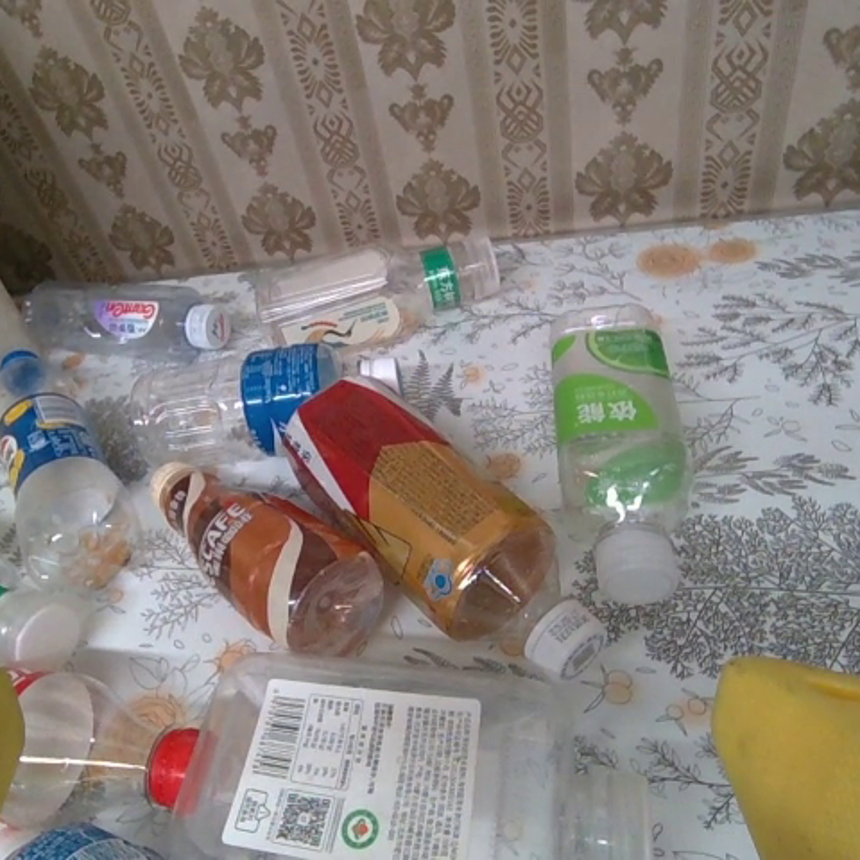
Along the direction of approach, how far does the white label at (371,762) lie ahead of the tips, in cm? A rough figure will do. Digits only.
10
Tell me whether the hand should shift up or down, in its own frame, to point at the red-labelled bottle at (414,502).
down
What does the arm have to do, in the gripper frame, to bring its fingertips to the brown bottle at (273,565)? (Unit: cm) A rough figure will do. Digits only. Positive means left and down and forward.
4, 11, 18
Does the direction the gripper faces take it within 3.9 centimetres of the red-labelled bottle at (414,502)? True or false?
false
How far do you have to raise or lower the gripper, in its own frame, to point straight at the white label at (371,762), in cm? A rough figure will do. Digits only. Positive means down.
14
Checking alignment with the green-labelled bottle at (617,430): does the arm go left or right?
right
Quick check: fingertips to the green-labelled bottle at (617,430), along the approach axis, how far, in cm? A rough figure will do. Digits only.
22
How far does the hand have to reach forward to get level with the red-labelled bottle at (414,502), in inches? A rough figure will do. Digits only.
8
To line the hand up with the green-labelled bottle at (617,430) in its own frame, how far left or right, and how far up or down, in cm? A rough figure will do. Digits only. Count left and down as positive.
-12, 6
